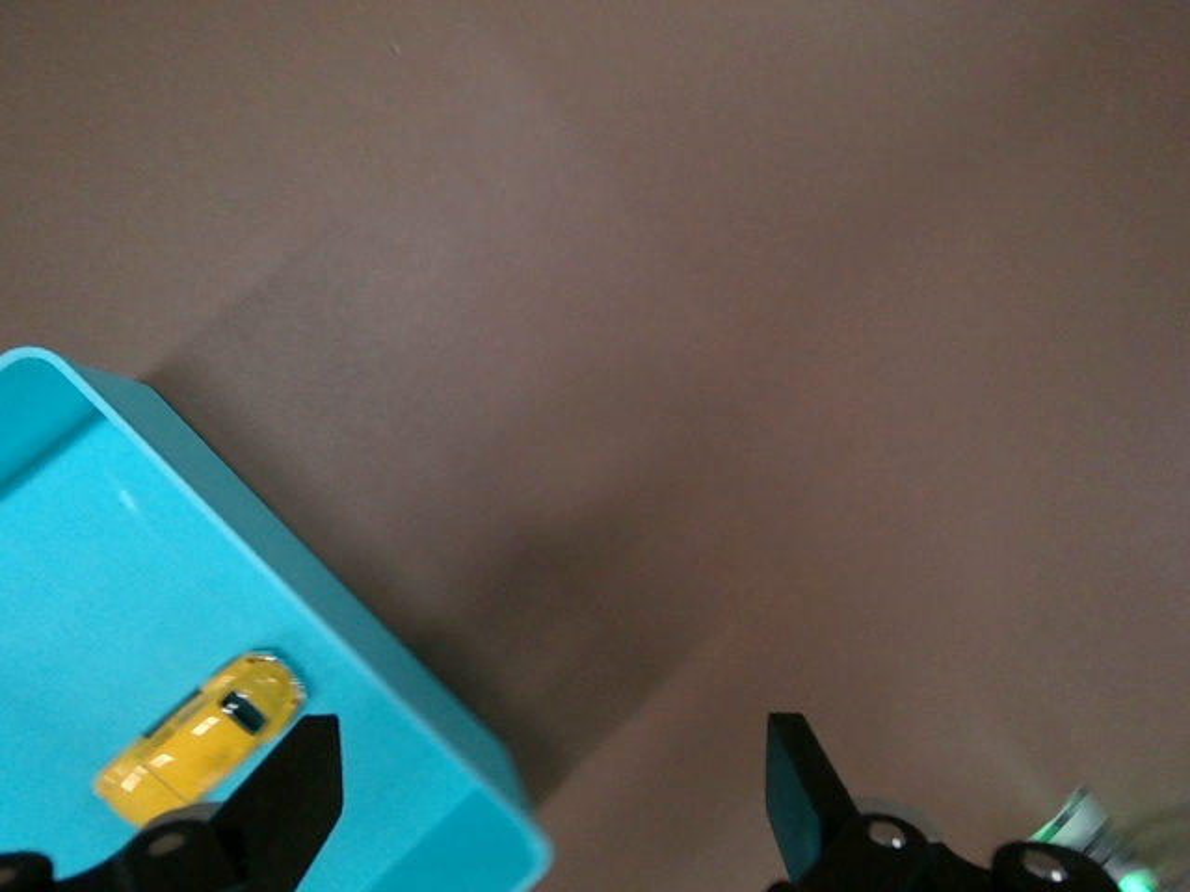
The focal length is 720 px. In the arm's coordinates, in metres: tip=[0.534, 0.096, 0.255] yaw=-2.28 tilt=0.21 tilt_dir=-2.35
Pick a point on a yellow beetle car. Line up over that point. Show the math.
Yellow beetle car: at (253, 695)
Where the gripper would land: (489, 517)
Gap right in the picture ~ -0.128 m
Gap up in the picture ~ -0.084 m
Picture right, in the arm's axes = (cos(yaw), sin(yaw)) = (cos(-2.28), sin(-2.28)) = (-0.651, -0.759)
Picture up, in the arm's axes = (-sin(yaw), cos(yaw)) = (0.759, -0.651)
Move = gap right * picture right + gap up * picture up = -0.128 * (-0.651, -0.759) + (-0.084) * (0.759, -0.651) = (0.020, 0.152) m
Target = tip + move = (0.534, 0.096) + (0.020, 0.152) = (0.554, 0.248) m
Length of the move = sqrt(0.020**2 + 0.152**2) = 0.153 m
Lined up already (within 0.02 m)? 0.153 >= 0.02, so no
